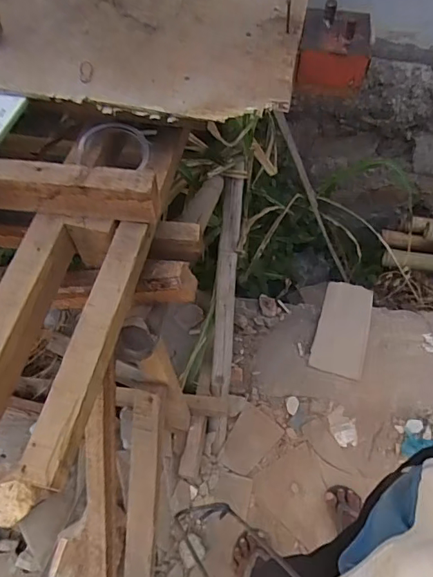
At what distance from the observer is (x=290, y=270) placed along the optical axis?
6.601ft

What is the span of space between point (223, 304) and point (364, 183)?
860 millimetres

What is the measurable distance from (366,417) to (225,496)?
46.8 cm

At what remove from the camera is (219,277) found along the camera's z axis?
1.29 meters

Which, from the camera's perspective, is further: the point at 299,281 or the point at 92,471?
the point at 299,281

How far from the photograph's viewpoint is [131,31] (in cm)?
61.9

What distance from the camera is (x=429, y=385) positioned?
54.22 inches

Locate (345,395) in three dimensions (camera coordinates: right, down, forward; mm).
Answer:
(390, 322, 1381)

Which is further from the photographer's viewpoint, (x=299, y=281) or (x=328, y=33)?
(x=299, y=281)

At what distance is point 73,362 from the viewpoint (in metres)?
0.45

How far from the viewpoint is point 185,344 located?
145.7 cm

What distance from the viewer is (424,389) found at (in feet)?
4.51

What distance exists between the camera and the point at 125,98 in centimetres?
55.5

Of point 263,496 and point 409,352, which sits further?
point 409,352

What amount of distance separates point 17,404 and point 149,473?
0.44m

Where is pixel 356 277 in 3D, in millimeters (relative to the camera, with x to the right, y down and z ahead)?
(601, -45, 1967)

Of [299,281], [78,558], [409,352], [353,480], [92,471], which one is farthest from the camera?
[299,281]

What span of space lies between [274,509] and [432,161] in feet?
4.29

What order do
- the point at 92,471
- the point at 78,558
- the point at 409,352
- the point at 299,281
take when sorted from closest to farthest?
the point at 92,471 < the point at 78,558 < the point at 409,352 < the point at 299,281

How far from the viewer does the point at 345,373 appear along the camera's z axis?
1400 millimetres

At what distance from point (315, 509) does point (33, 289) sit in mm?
1056

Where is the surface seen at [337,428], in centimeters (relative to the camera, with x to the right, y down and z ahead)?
(35.4, 41.1, 134.0)

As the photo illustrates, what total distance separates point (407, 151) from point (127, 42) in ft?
4.37
